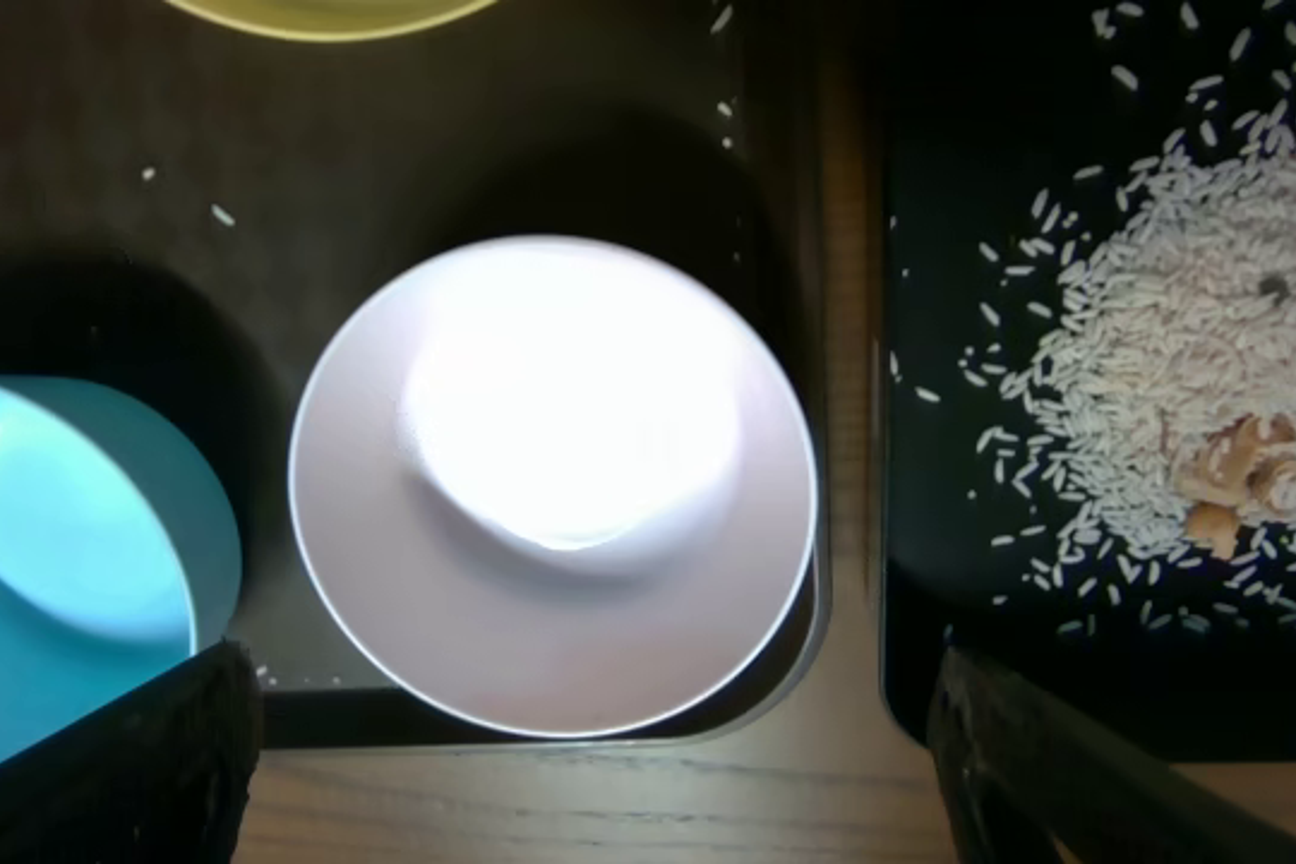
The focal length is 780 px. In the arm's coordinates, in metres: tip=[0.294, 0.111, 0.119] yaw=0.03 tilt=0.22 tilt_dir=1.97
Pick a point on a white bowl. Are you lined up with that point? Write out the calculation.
White bowl: pixel (553, 469)
Going straight down, the gripper lands at: (624, 453)
Offset right in the picture ≈ -0.020 m
Offset up in the picture ≈ -0.005 m
Picture right, in the arm's axes = (cos(yaw), sin(yaw)) = (cos(0.03), sin(0.03)) = (1.000, 0.030)
Picture up, in the arm's axes = (-sin(yaw), cos(yaw)) = (-0.030, 1.000)
Move = offset right × picture right + offset up × picture up = -0.020 × (1.000, 0.030) + (-0.005) × (-0.030, 1.000) = (-0.020, -0.006) m
Goal = tip + move = (0.294, 0.111) + (-0.020, -0.006) = (0.274, 0.105) m
Length of the move = √((-0.020)² + (-0.006)²) = 0.021 m
Lined up (within 0.02 m)? 0.021 ≥ 0.02, so no
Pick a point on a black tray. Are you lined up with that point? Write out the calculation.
Black tray: pixel (526, 121)
Going straight down, the gripper lands at: (624, 453)
Offset right in the picture ≈ -0.025 m
Offset up in the picture ≈ 0.087 m
Picture right, in the arm's axes = (cos(yaw), sin(yaw)) = (cos(0.03), sin(0.03)) = (1.000, 0.030)
Picture up, in the arm's axes = (-sin(yaw), cos(yaw)) = (-0.030, 1.000)
Move = offset right × picture right + offset up × picture up = -0.025 × (1.000, 0.030) + 0.087 × (-0.030, 1.000) = (-0.028, 0.086) m
Goal = tip + move = (0.294, 0.111) + (-0.028, 0.086) = (0.266, 0.197) m
Length of the move = √((-0.028)² + 0.086²) = 0.090 m
Lined up (within 0.02 m)? 0.090 ≥ 0.02, so no
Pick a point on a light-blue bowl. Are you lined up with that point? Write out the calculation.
Light-blue bowl: pixel (34, 543)
Going straight down, the gripper lands at: (624, 453)
Offset right in the picture ≈ -0.184 m
Offset up in the picture ≈ -0.034 m
Picture right, in the arm's axes = (cos(yaw), sin(yaw)) = (cos(0.03), sin(0.03)) = (1.000, 0.030)
Picture up, in the arm's axes = (-sin(yaw), cos(yaw)) = (-0.030, 1.000)
Move = offset right × picture right + offset up × picture up = -0.184 × (1.000, 0.030) + (-0.034) × (-0.030, 1.000) = (-0.183, -0.040) m
Goal = tip + move = (0.294, 0.111) + (-0.183, -0.040) = (0.111, 0.071) m
Length of the move = √((-0.183)² + (-0.040)²) = 0.187 m
Lined up (within 0.02 m)? 0.187 ≥ 0.02, so no
